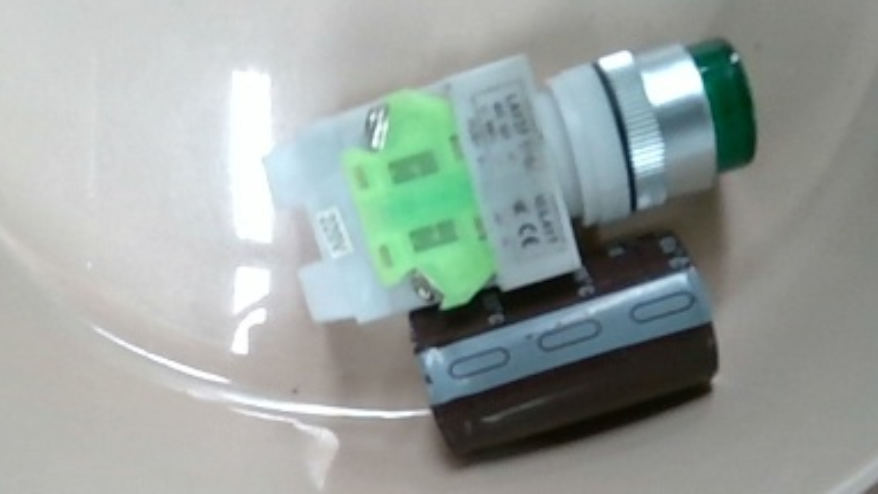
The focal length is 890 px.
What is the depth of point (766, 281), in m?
0.182
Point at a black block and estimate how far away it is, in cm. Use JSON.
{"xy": [571, 357], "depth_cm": 17.8}
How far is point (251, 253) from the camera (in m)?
0.190
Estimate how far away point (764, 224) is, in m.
0.182
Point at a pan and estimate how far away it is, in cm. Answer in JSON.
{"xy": [17, 159], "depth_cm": 18.0}
